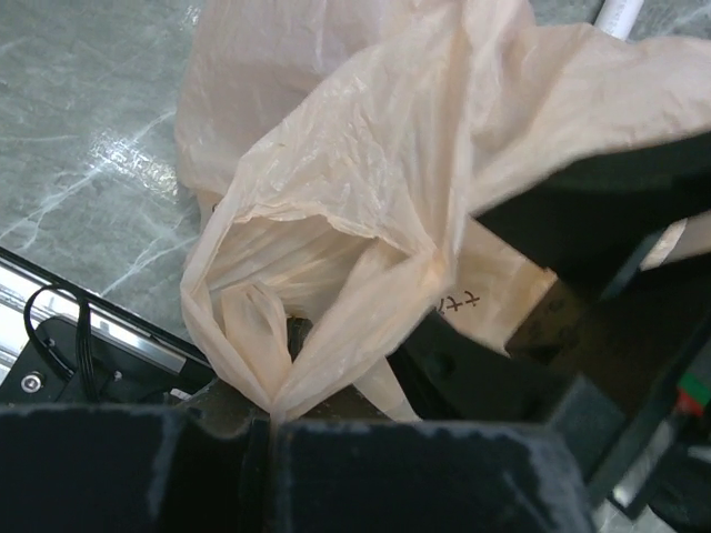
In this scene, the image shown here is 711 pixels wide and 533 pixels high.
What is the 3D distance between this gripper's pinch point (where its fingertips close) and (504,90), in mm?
100

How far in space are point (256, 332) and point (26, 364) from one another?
0.208 meters

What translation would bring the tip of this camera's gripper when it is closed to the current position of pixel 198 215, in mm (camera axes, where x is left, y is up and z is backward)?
(77, 49, -137)

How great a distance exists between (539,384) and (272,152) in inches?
3.37

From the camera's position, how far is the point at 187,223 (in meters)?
0.283

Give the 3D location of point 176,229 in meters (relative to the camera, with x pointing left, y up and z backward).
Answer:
(0.108, 0.022, -0.281)

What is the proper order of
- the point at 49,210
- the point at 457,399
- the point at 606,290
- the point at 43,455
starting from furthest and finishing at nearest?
the point at 49,210, the point at 606,290, the point at 457,399, the point at 43,455

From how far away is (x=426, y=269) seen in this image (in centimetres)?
12.1

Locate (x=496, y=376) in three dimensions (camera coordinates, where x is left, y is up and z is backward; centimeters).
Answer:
(-3.3, -2.7, -11.8)

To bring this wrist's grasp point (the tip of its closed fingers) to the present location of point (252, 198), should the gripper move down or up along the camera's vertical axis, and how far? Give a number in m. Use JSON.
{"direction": "up", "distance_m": 0.036}

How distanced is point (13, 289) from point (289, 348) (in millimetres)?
222

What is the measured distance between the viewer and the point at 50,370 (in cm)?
25.2

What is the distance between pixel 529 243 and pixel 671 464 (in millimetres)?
98

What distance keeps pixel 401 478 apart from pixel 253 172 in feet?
0.348

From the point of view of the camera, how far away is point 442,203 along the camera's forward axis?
0.414 feet

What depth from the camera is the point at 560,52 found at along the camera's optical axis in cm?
16.4

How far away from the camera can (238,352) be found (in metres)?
0.105

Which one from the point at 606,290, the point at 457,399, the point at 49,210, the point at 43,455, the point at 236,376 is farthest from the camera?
the point at 49,210

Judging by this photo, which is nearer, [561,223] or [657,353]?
[657,353]

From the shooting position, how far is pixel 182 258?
283 mm

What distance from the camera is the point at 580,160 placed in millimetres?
157

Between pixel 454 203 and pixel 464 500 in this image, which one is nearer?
pixel 464 500

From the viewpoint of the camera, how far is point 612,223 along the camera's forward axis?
0.152 metres

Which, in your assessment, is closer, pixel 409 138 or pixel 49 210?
pixel 409 138

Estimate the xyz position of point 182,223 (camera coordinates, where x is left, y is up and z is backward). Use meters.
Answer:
(0.105, 0.026, -0.282)

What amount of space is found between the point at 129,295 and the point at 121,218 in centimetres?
4.6

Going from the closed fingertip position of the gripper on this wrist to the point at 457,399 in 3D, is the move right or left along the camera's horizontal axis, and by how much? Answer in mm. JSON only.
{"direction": "right", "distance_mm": 44}
